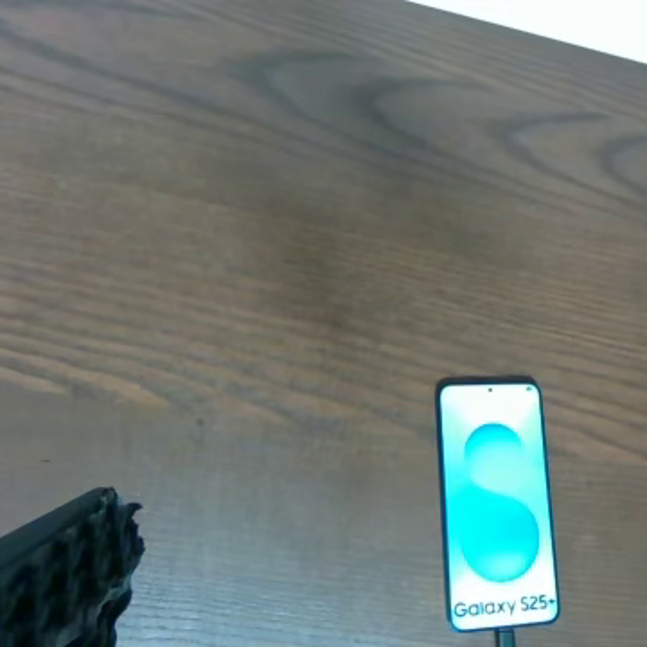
(1) Project the fingertip-to-phone at <500, 567> vector onto the approach axis: how long is it? No need to be exact. Answer in a sentence.
Solution: It's 20 centimetres.
(2) Compute the x-y correction (gripper frame, no approach) needed to point the gripper at the phone at <500, 567>. No need to be exact. Answer in a sentence.
Solution: The move is 6 centimetres to the right and 24 centimetres down.
